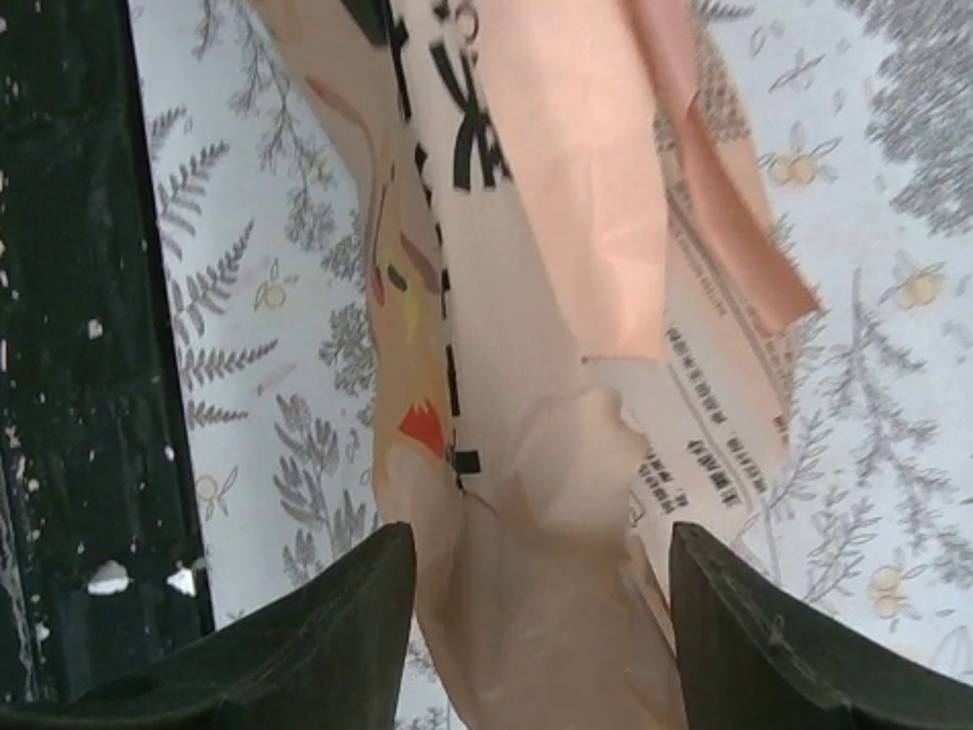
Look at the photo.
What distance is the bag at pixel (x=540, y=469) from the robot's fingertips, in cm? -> Distance is 2.2 centimetres.
